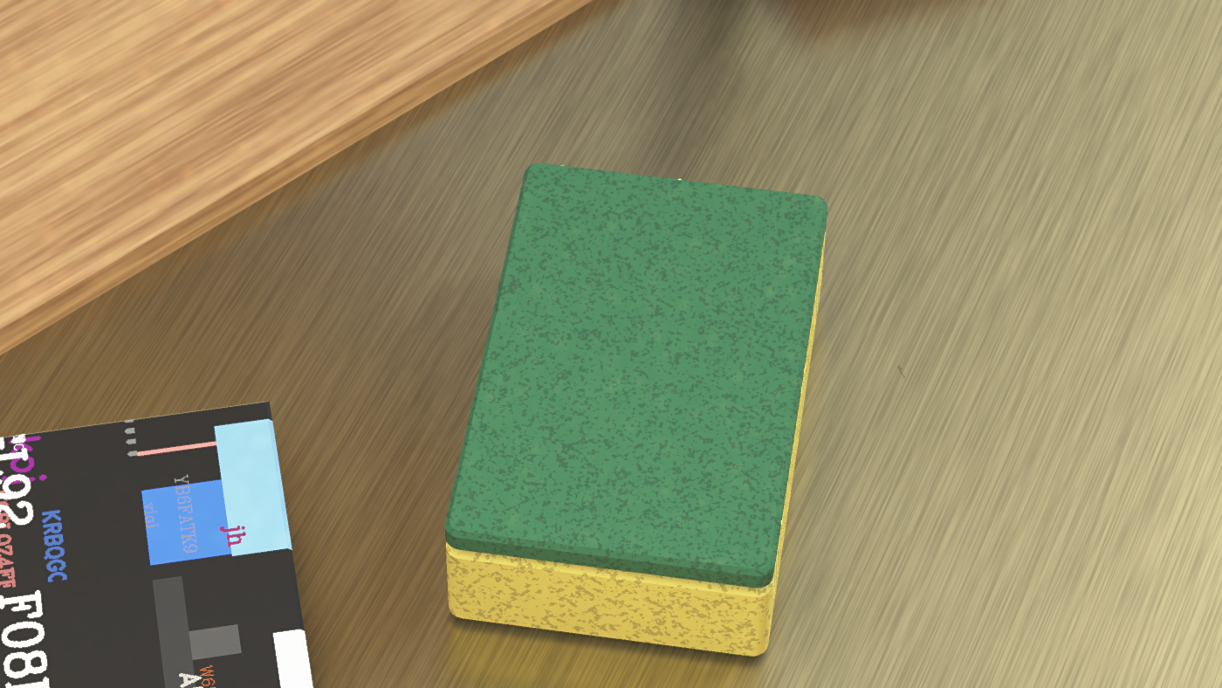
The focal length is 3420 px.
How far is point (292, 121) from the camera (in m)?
0.769
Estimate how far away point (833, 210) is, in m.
0.764
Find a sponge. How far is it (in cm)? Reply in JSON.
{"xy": [638, 410], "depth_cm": 68.9}
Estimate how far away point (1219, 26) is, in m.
0.802
